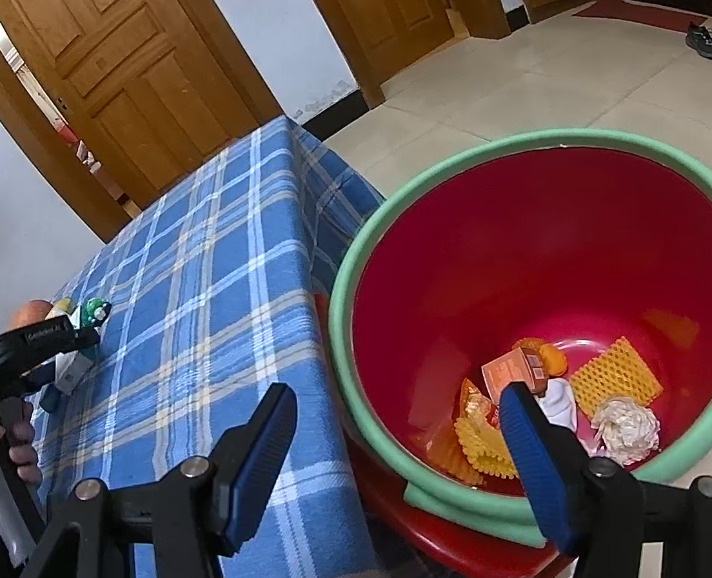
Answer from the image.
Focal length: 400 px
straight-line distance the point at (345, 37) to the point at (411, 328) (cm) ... 166
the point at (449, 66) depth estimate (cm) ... 174
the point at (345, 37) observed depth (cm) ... 150
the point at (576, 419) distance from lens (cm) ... 33
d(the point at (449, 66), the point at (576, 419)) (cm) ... 191
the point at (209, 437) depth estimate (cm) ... 19
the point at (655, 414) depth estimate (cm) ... 27
